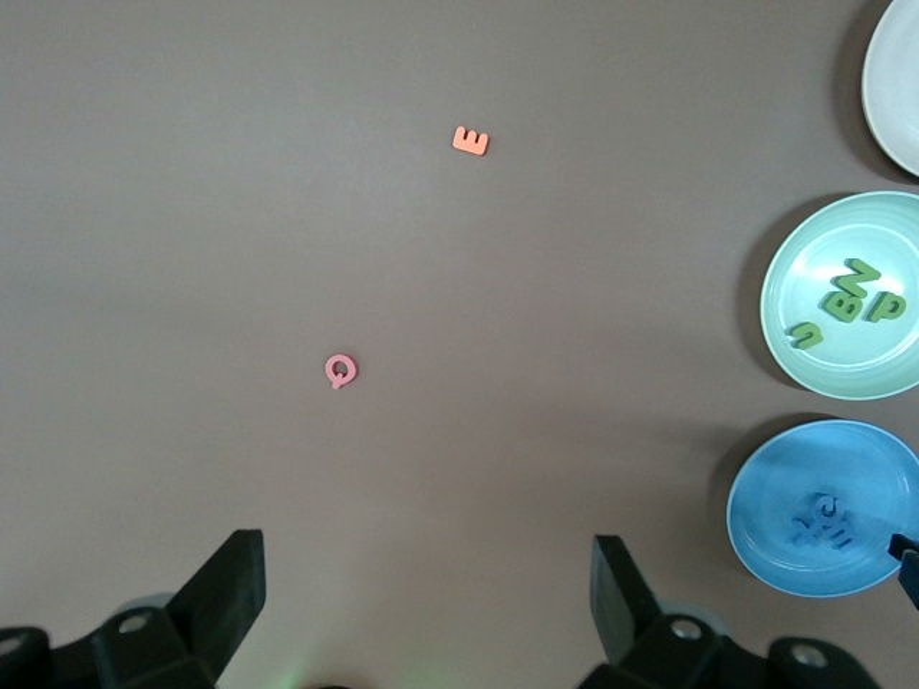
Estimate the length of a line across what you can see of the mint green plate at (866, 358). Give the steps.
Real span: about 19.0 cm
Edges: (840, 201), (840, 398)
Apparent span = 398 - 201 = 197 px
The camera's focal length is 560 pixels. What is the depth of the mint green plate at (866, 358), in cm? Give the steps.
Distance = focal length * real span / apparent span = 560 * 19.0 / 197 = 54.0 cm
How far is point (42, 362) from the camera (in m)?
0.628
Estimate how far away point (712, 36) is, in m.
0.511
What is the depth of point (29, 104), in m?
0.573
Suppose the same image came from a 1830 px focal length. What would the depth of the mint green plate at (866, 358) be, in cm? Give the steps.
Distance = focal length * real span / apparent span = 1830 * 19.0 / 197 = 176.5 cm
